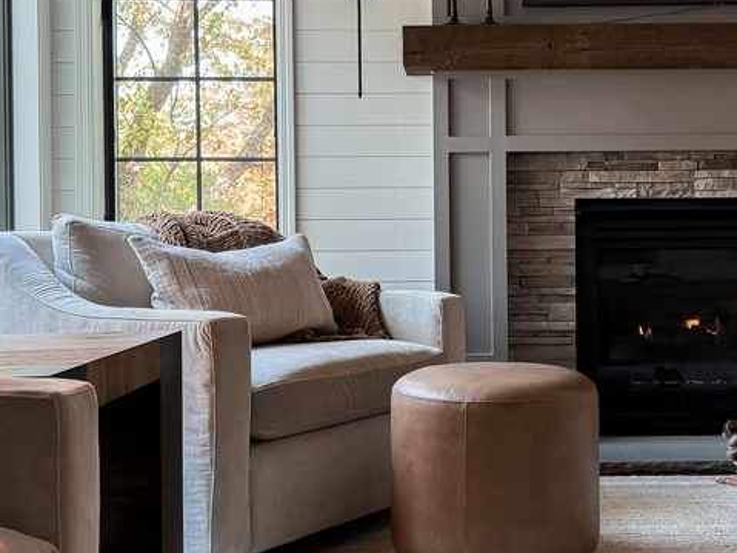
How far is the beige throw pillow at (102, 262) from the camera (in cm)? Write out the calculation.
Edges: (51, 237), (154, 237)
Physical size ≈ 26.0 cm
Size in the image = 154 − 51 = 103 px
Focal length ≈ 1040 px
Depth = focal length × physical size / size in the image = 1040 × 26.0 / 103 = 262.5 cm
